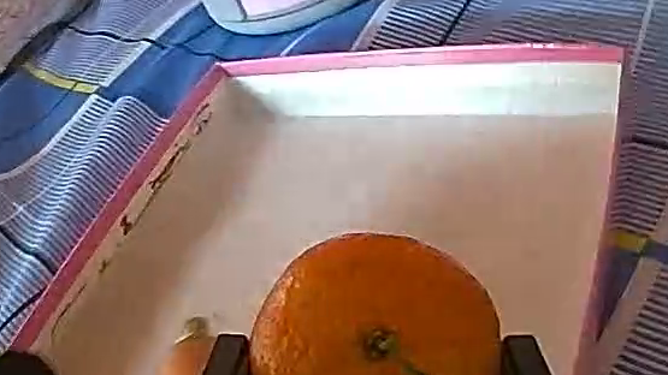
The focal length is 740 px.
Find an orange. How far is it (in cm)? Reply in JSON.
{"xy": [362, 313], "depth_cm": 11.0}
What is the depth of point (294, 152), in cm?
31.9
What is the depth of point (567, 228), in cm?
24.1
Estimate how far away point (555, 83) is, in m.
0.273
